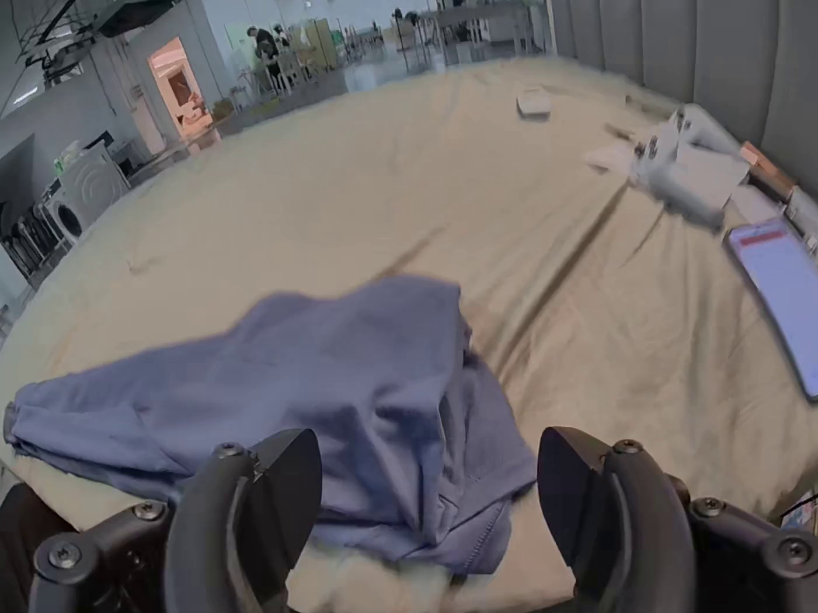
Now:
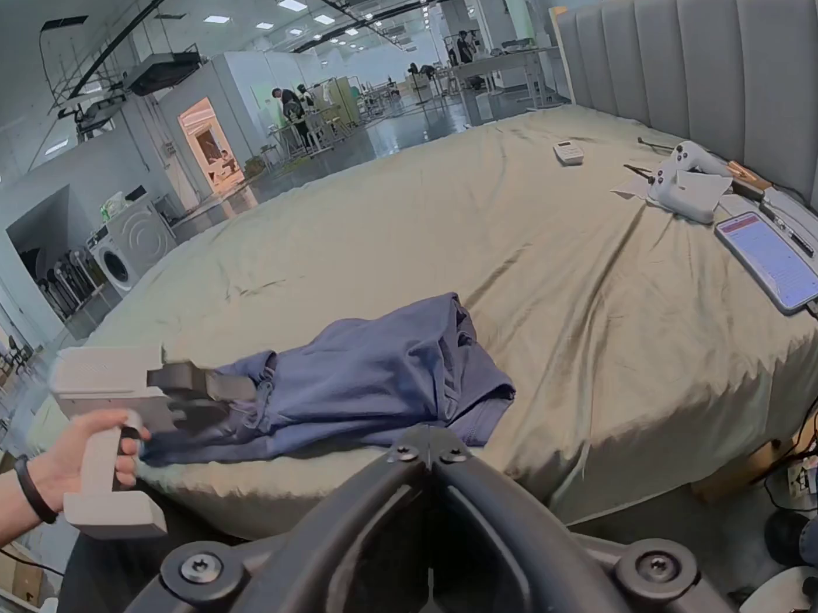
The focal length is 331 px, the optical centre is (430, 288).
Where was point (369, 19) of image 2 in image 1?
out of view
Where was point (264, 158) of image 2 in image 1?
[233, 100]
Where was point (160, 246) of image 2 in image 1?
[113, 196]
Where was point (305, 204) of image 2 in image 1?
[231, 155]
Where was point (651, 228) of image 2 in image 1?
[632, 223]
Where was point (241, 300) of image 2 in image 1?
[131, 277]
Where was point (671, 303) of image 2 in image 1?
[645, 367]
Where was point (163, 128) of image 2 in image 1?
[132, 70]
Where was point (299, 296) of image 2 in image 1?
[173, 279]
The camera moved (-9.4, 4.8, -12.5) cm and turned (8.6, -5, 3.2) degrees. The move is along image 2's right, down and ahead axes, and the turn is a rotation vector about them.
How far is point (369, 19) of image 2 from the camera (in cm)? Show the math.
Match in image 1: out of view, so can't triangulate
Depth: about 546.1 cm
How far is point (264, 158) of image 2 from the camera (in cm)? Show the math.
Match in image 1: (233, 100)
Lens distortion: too large to triangulate
Depth: about 603.0 cm
